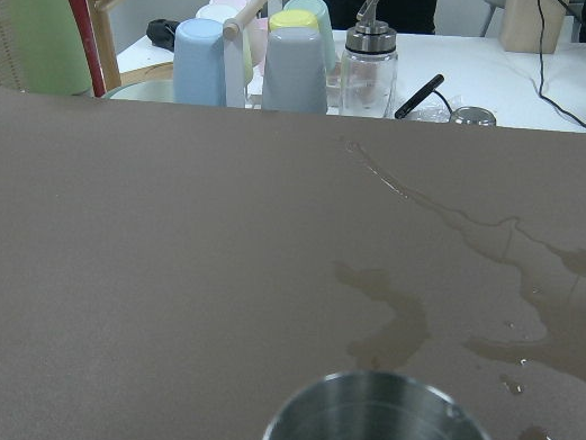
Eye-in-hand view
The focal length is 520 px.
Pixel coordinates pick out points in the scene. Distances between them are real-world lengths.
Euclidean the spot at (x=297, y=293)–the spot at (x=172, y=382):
8.8 cm
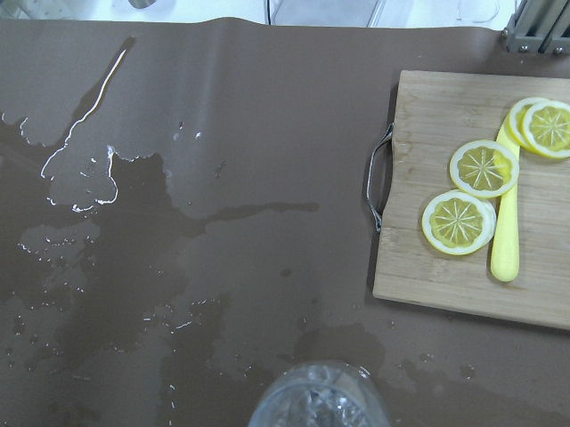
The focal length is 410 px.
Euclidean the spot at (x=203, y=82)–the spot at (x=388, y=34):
22.2 cm
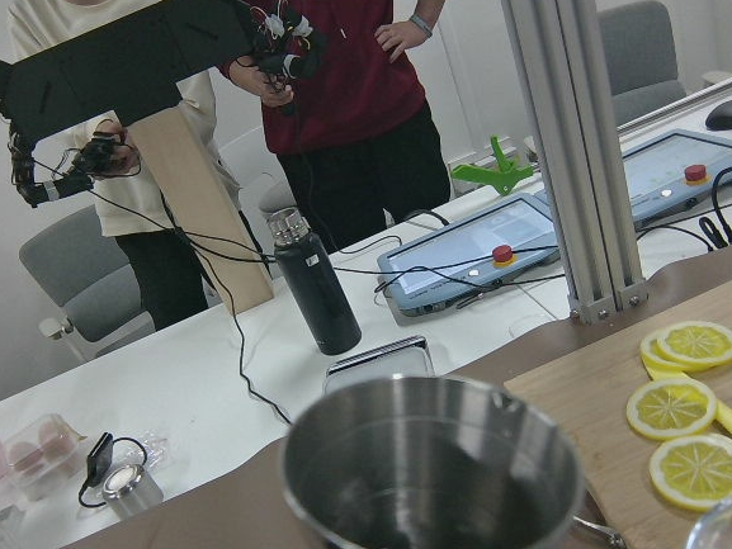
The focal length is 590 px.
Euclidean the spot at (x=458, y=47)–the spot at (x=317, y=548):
236.6 cm
